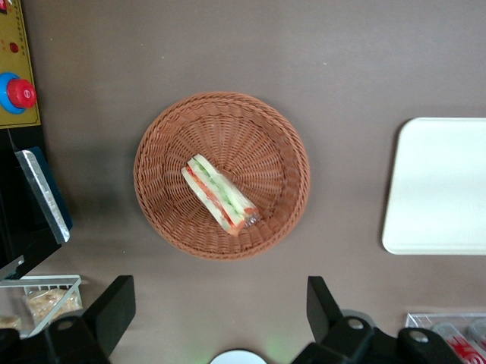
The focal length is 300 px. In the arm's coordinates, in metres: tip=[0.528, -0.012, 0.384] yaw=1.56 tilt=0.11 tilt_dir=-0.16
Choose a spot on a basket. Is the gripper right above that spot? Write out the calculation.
Basket: at (252, 144)
Spot straight below the gripper: (240, 158)
Offset right in the picture ≈ 0.021 m
Offset up in the picture ≈ 0.024 m
Picture right, in the arm's axes = (cos(yaw), sin(yaw)) = (cos(1.56), sin(1.56)) = (0.011, 1.000)
Picture up, in the arm's axes = (-sin(yaw), cos(yaw)) = (-1.000, 0.011)
Move = offset right × picture right + offset up × picture up = 0.021 × (0.011, 1.000) + 0.024 × (-1.000, 0.011) = (-0.024, 0.021) m
Target = tip + move = (0.528, -0.012) + (-0.024, 0.021) = (0.504, 0.009) m
Distance to move = √((-0.024)² + 0.021²) = 0.032 m
Lined up (within 0.02 m)? 0.032 ≥ 0.02, so no
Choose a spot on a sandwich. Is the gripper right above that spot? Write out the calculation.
Sandwich: at (233, 211)
Spot straight below the gripper: (240, 158)
Offset right in the picture ≈ -0.008 m
Offset up in the picture ≈ -0.062 m
Picture right, in the arm's axes = (cos(yaw), sin(yaw)) = (cos(1.56), sin(1.56)) = (0.011, 1.000)
Picture up, in the arm's axes = (-sin(yaw), cos(yaw)) = (-1.000, 0.011)
Move = offset right × picture right + offset up × picture up = -0.008 × (0.011, 1.000) + (-0.062) × (-1.000, 0.011) = (0.062, -0.009) m
Target = tip + move = (0.528, -0.012) + (0.062, -0.009) = (0.590, -0.021) m
Distance to move = √(0.062² + (-0.009)²) = 0.063 m
Lined up (within 0.02 m)? 0.063 ≥ 0.02, so no
